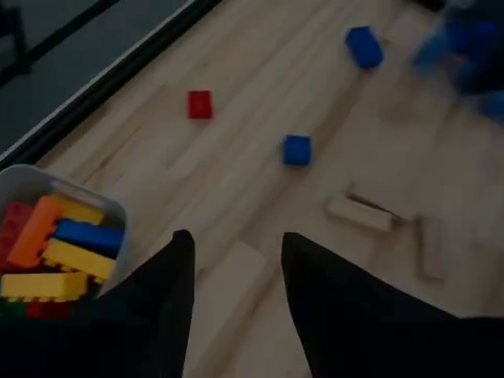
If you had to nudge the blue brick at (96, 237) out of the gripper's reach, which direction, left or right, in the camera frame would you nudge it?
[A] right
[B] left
B
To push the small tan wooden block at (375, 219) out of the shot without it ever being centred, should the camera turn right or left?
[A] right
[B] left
B
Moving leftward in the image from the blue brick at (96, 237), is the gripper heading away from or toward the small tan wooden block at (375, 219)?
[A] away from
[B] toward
A
